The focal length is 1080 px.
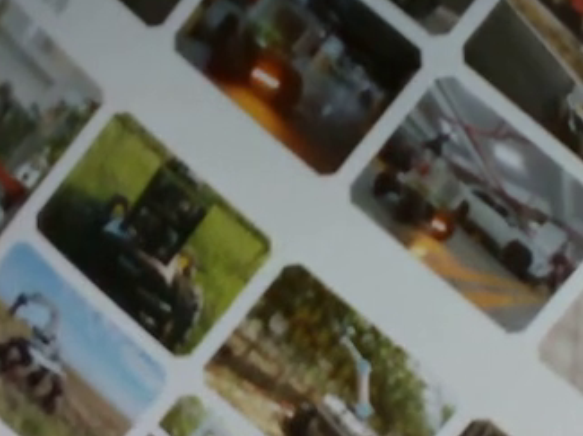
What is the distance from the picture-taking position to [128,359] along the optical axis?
0.646 ft

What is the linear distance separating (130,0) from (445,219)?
72mm

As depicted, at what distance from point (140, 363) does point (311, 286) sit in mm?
34

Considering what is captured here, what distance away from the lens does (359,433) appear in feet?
0.621

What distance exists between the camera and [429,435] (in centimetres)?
18.7

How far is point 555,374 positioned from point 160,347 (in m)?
0.070

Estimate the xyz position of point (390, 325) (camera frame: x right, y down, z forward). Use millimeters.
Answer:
(17, 19, 188)

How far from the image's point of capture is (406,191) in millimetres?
187

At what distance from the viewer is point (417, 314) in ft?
0.613

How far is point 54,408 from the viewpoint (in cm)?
20.1

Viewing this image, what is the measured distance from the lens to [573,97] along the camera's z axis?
0.183 m

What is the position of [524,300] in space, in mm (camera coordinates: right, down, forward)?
(40, 14, 184)

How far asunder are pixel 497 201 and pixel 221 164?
4.9cm

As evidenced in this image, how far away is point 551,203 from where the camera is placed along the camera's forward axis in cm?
18.3

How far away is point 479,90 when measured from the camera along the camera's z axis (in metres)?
0.185

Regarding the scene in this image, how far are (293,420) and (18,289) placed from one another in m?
0.057

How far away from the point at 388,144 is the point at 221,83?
0.032 metres

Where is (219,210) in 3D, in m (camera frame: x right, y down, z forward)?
(-0.013, -0.001, 0.195)
